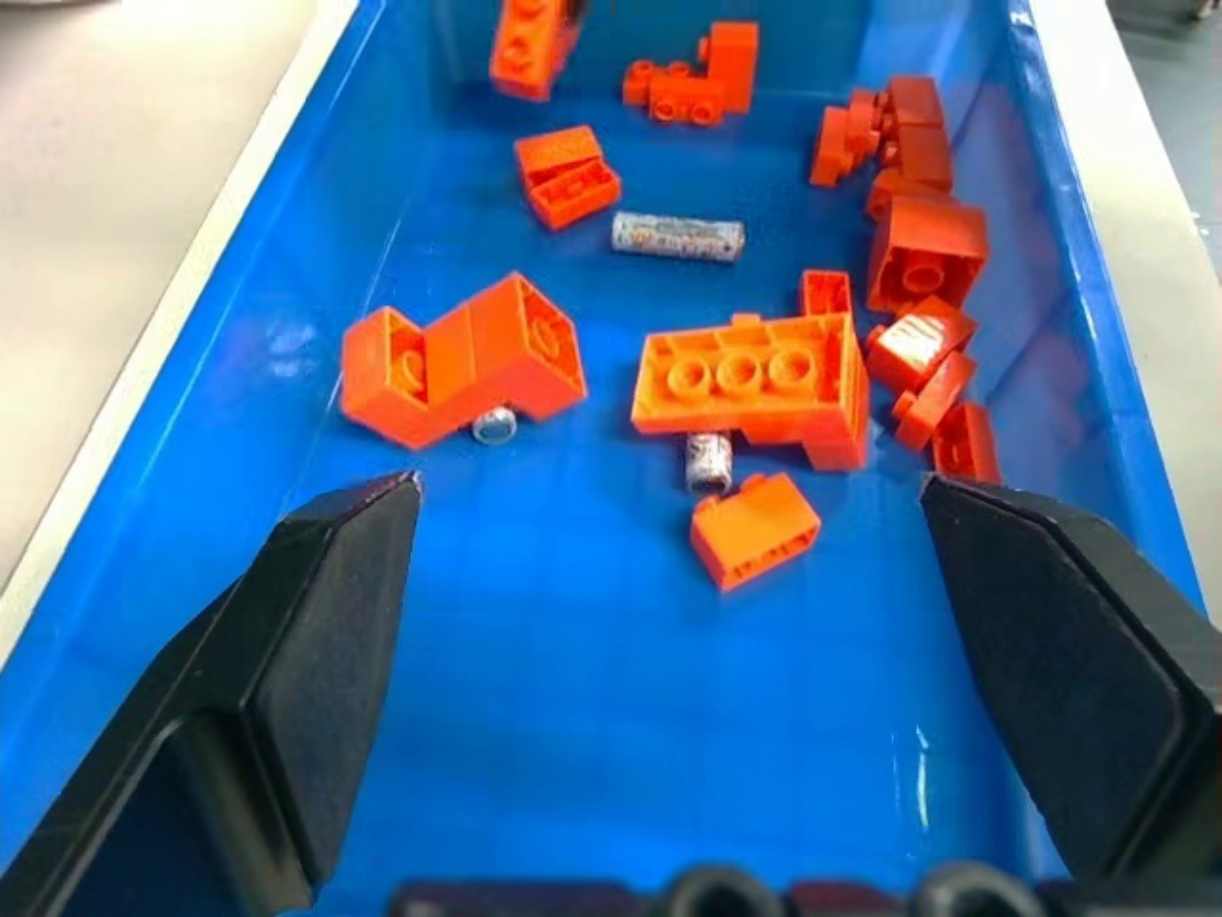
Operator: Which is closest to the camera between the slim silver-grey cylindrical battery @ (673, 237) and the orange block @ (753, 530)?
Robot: The orange block is closer to the camera.
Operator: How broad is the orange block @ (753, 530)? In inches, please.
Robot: About 0.9 in, judging by the image.
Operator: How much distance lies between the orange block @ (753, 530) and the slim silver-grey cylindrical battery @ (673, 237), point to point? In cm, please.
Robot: Best guess: 11.4 cm.
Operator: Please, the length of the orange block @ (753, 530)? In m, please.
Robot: Estimated 0.032 m.
